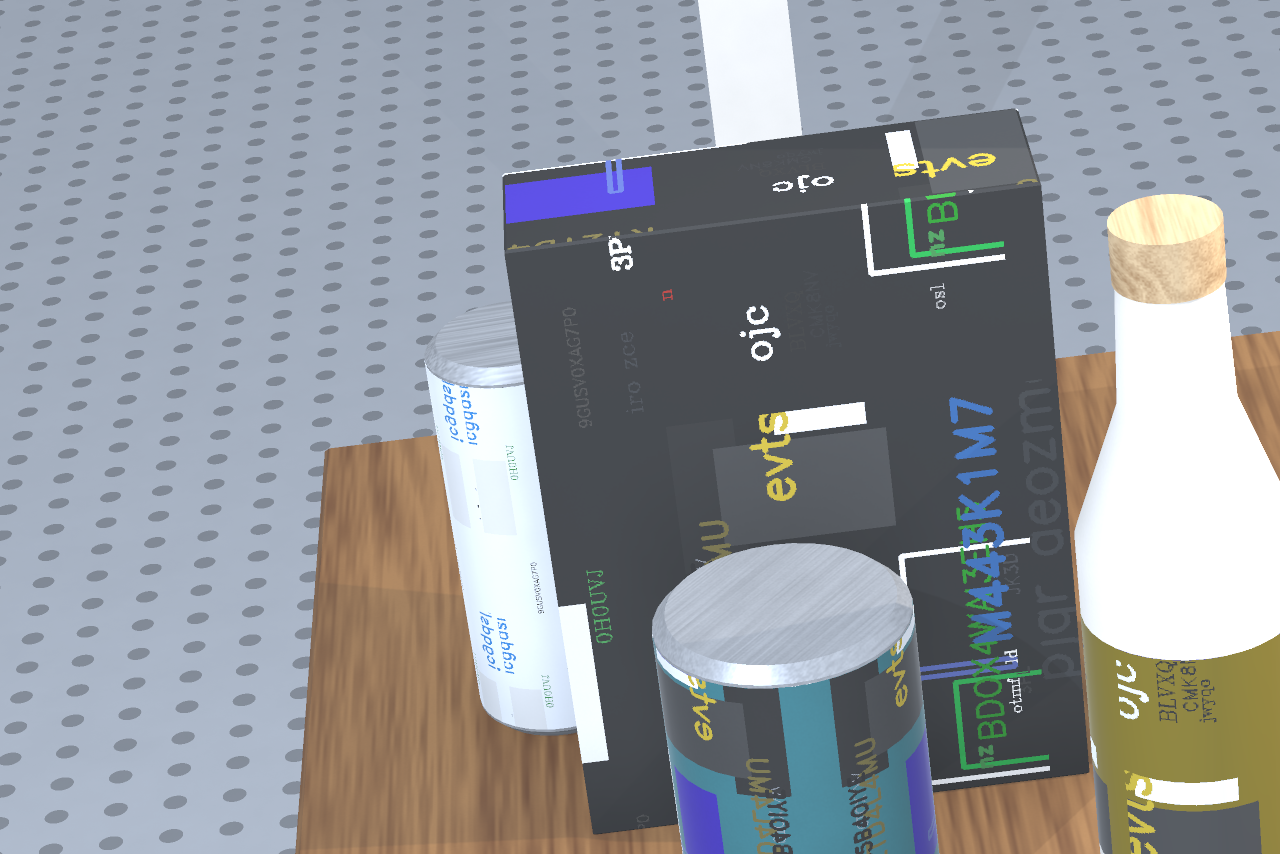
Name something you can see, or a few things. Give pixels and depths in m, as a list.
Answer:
- bottle (1180, 559): 1.064 m

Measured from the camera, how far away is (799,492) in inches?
46.83

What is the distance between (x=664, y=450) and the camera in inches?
46.50

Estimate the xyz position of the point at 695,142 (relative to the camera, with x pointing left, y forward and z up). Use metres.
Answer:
(-0.048, 3.476, 0.245)

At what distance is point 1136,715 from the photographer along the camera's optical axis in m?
1.091

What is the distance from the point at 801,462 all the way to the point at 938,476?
0.134ft

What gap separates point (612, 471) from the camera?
1184 millimetres

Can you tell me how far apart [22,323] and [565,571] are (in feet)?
7.156

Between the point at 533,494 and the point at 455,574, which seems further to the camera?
the point at 455,574

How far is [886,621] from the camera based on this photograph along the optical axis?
1122 mm

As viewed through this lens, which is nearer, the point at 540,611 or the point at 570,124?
the point at 540,611

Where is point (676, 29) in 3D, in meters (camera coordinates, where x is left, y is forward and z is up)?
(-0.033, 3.702, 0.364)

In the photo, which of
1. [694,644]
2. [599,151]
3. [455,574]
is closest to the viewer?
[694,644]

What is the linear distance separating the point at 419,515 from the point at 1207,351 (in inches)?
17.68

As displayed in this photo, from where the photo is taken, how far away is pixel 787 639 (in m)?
1.120

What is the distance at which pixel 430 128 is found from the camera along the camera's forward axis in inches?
140.60

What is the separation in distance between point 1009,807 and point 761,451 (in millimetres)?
141

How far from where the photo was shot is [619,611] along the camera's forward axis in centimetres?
120.6
